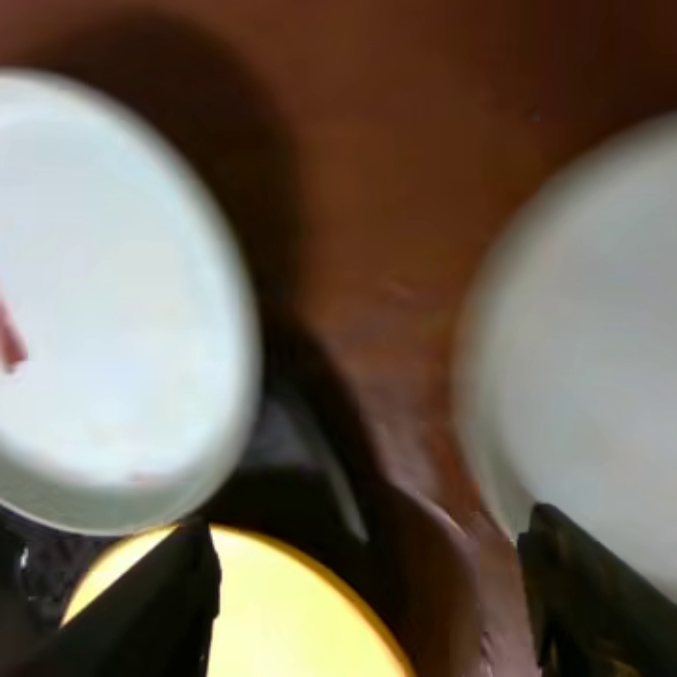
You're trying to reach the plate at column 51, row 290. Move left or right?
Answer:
Left.
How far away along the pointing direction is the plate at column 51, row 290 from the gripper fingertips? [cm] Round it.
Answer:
Around 18 centimetres.
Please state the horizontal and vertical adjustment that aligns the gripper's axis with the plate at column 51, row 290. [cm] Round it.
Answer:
Left: 14 centimetres / down: 2 centimetres.
